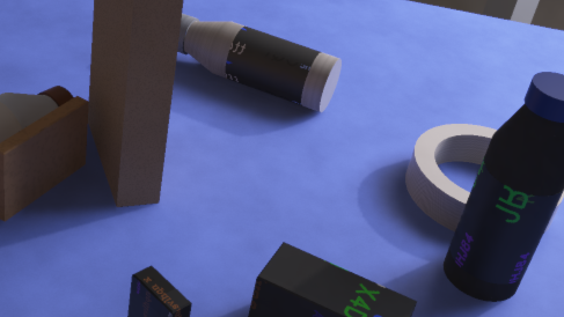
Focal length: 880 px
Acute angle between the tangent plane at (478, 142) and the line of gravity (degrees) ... 1°
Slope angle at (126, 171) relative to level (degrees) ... 90°
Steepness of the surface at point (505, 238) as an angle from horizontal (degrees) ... 90°
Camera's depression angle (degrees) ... 35°
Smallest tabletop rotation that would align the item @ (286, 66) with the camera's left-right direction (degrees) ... 22°
